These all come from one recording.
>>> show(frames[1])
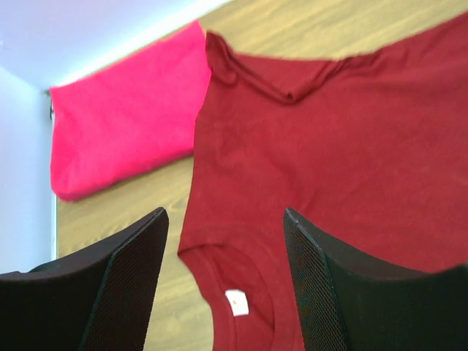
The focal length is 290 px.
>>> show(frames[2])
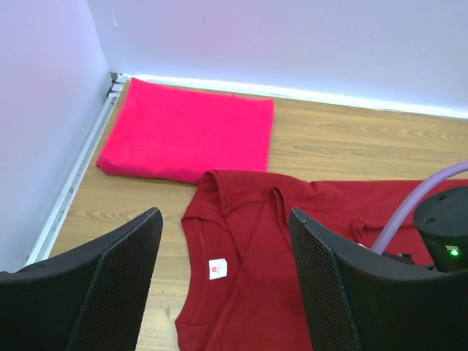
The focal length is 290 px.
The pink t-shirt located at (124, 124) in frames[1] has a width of 26.1 cm.
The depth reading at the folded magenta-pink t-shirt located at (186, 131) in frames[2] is 49.7 cm.
